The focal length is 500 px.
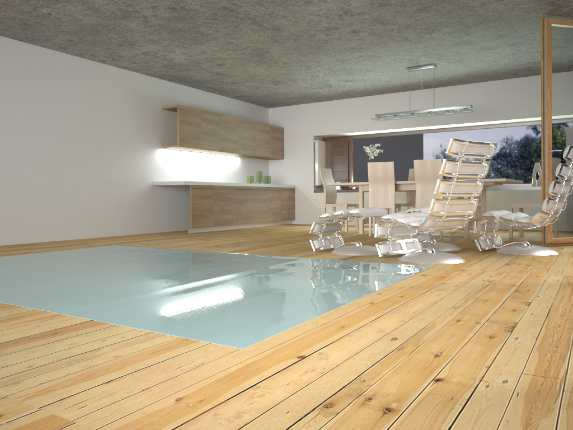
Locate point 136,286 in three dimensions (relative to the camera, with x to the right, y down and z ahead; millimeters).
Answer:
(-903, 524, 2993)

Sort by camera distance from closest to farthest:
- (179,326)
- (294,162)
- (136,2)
(179,326) → (136,2) → (294,162)

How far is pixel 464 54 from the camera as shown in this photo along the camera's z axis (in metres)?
6.68

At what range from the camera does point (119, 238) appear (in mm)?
6686

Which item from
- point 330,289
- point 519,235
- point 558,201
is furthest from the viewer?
point 519,235

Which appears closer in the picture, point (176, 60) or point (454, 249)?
point (454, 249)

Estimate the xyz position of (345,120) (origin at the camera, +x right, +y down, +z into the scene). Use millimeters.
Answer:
(1144, -1550, 9614)

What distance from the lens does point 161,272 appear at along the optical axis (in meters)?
3.56

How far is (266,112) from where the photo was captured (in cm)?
1049

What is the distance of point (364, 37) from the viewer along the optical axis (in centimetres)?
595

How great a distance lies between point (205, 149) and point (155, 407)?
722cm

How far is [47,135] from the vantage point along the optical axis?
6.29 m

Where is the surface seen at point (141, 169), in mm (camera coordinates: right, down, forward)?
(-2221, -461, 7586)

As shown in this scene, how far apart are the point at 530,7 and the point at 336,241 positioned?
3081mm

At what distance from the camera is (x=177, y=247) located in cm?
546

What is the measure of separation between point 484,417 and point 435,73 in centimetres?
717

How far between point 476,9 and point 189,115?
456 centimetres

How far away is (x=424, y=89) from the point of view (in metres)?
8.80

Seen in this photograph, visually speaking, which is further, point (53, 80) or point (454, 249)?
point (53, 80)

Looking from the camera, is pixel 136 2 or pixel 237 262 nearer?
pixel 237 262

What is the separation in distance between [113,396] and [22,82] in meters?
5.77

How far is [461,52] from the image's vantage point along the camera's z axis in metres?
6.60

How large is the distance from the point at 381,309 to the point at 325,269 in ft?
4.49
